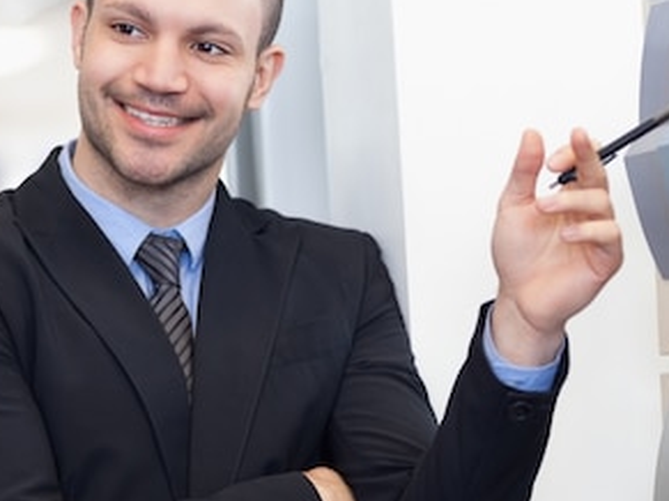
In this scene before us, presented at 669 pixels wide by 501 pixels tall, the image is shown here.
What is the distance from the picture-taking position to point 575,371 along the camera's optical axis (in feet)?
6.97

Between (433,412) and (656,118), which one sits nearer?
(656,118)

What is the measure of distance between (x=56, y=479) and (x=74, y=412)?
0.22 ft

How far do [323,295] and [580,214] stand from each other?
0.40m

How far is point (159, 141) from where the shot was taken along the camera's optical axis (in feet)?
6.36

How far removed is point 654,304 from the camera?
2.11 metres

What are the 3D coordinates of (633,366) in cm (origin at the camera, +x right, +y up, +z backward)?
(33, -13, -213)

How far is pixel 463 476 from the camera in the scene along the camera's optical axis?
1.79 meters

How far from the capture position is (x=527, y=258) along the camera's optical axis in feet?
5.72

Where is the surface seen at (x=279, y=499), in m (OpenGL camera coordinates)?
(-0.05, -0.23, -1.79)

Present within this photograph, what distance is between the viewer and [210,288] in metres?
1.96

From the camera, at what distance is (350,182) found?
2299 mm

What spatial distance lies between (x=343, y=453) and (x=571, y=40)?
55 centimetres

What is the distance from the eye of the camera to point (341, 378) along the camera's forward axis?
1982 millimetres

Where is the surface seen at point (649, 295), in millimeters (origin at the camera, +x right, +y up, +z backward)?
(341, -49, -2107)

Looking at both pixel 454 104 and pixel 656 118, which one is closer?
pixel 656 118

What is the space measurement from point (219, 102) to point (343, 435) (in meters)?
0.36

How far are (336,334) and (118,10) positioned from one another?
40 centimetres

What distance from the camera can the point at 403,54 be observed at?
2.17 meters

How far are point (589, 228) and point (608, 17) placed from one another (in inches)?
22.0
